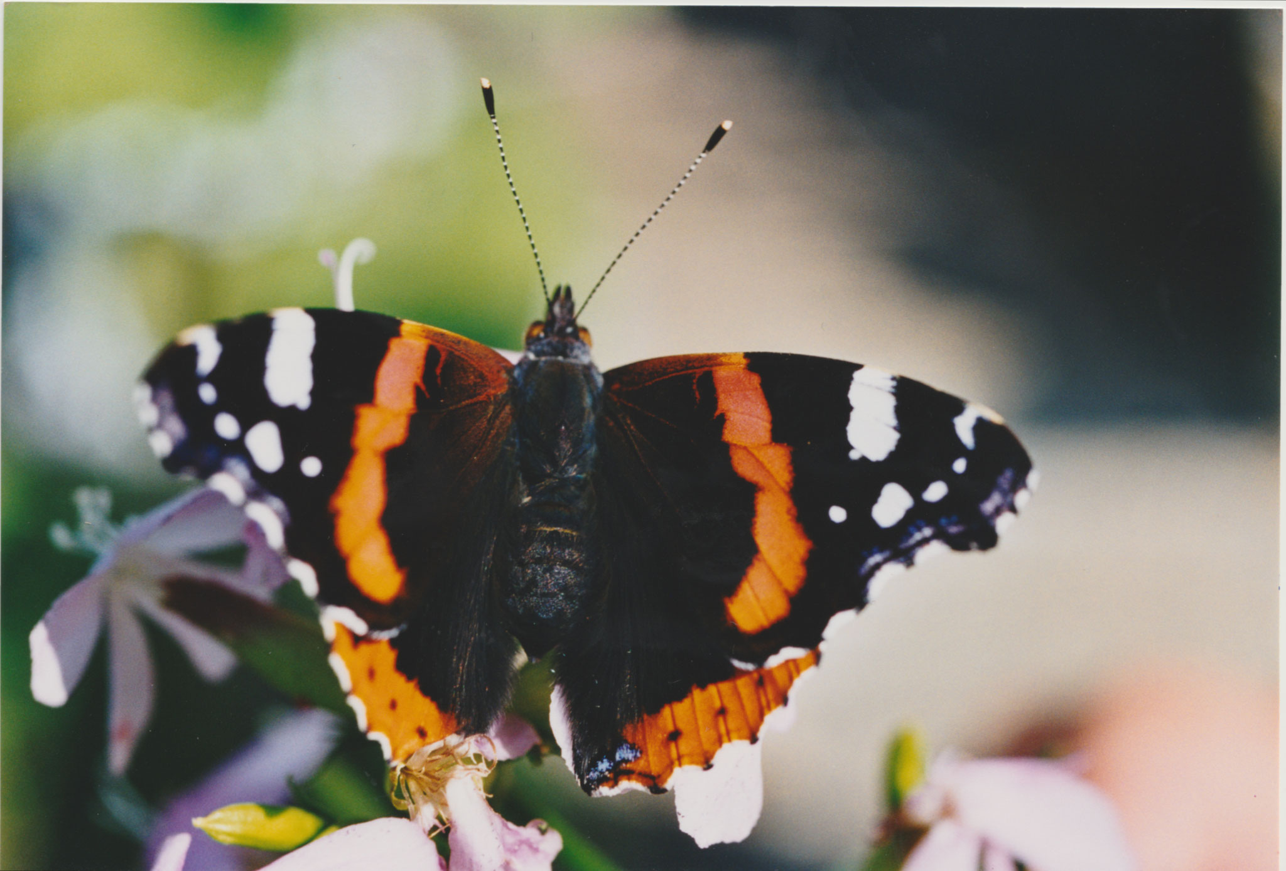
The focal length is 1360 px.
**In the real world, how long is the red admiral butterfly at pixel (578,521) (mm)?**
I make the red admiral butterfly at pixel (578,521) about 52 millimeters.

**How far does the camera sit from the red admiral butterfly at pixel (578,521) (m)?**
Around 0.088 meters.

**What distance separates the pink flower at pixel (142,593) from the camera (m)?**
The pink flower at pixel (142,593) sits about 0.098 meters away.

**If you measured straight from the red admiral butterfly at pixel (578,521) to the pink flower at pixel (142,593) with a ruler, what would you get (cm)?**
That's roughly 3.4 centimeters.

